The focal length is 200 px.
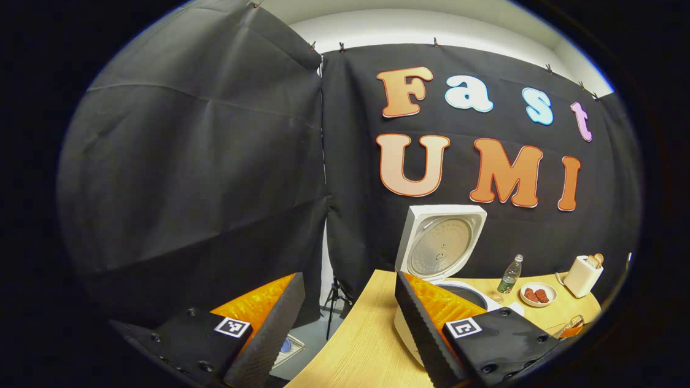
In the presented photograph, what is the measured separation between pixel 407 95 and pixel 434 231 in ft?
2.424

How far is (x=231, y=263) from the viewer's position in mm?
443

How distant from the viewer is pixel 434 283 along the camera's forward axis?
1.371 feet

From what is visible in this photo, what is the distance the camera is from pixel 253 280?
1.700 feet

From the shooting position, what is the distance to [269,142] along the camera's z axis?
1.934ft

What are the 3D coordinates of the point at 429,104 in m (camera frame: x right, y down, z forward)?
(0.378, -0.460, 0.739)

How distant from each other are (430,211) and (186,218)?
515mm

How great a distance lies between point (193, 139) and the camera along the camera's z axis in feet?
1.103

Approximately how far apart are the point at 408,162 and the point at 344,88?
56.1 cm

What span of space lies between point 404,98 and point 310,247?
91.4cm

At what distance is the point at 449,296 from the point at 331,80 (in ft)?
3.766

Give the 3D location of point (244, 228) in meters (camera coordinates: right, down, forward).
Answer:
(-0.284, 0.109, 0.495)

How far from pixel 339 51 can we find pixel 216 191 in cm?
112.0

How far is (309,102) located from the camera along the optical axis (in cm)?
82.5

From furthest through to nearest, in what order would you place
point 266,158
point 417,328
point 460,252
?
point 266,158 > point 460,252 > point 417,328

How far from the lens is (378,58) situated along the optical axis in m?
0.809

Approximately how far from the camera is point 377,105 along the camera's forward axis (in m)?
0.841

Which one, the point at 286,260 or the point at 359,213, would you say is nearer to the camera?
the point at 286,260

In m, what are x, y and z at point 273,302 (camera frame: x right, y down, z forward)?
(-0.044, 0.075, 0.097)

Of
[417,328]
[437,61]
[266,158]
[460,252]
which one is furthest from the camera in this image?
[437,61]

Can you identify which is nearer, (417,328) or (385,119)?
(417,328)

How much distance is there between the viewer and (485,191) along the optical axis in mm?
672

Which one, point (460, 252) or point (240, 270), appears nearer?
point (460, 252)
